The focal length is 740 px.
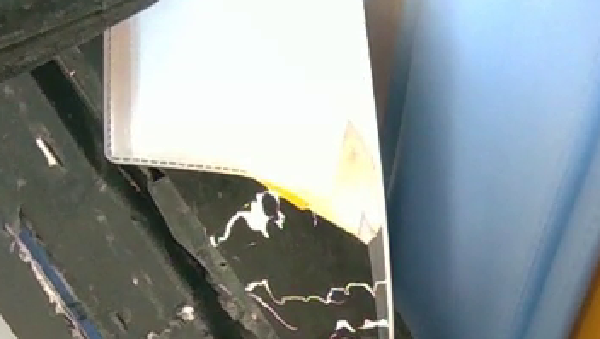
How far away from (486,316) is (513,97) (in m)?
0.034

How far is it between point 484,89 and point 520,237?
2.3 cm

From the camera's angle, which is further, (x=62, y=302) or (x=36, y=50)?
(x=62, y=302)

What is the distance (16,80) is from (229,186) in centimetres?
10.6

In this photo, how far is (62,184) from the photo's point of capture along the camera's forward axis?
27.3cm

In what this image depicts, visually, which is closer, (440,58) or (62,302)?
(440,58)

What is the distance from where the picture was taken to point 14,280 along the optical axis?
1.032 feet

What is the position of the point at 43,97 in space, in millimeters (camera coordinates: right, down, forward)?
(-85, -23, 266)

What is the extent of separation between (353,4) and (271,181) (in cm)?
6.3

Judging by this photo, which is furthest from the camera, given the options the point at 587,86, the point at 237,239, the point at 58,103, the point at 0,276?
the point at 0,276

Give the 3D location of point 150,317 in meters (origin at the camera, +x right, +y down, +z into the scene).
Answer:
(-0.052, 0.053, 0.265)

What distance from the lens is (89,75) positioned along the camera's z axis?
0.817 ft

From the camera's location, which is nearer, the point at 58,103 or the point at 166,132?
the point at 166,132

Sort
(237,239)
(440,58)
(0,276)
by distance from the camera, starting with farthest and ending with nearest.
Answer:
(0,276) → (237,239) → (440,58)

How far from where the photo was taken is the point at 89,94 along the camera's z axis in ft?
0.834

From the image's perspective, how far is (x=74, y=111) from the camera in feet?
0.857

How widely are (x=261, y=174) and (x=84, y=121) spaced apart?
102 millimetres

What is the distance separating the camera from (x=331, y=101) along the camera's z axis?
16.3 cm

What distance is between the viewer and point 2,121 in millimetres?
284

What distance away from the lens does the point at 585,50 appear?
0.092m

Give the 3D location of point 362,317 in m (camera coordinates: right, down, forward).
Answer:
(0.017, 0.039, 0.192)

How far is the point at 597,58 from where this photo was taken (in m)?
0.091

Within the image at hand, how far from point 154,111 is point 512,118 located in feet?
0.314
